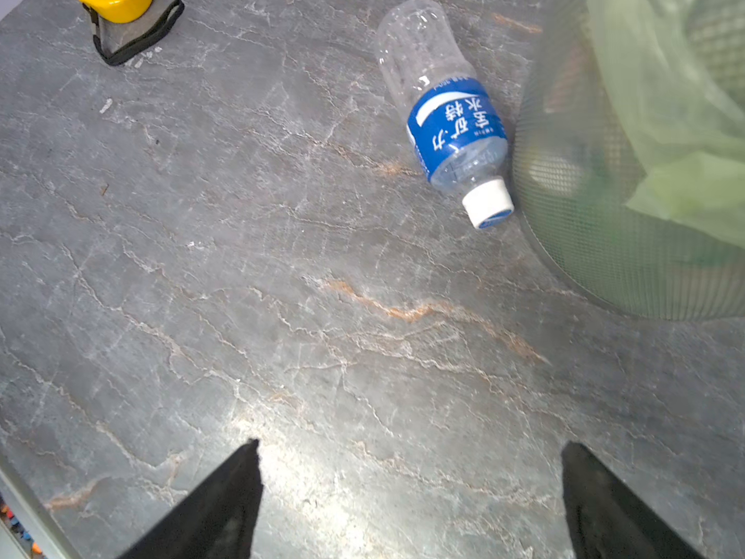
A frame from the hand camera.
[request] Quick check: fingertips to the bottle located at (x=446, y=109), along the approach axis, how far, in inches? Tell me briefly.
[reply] The bottle located at (x=446, y=109) is 7.4 inches ahead.
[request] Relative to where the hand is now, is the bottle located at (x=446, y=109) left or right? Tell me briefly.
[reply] Right, that's it.
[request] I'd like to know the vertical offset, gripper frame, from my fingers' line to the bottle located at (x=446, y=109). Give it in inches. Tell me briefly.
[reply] Roughly 2.8 inches up.
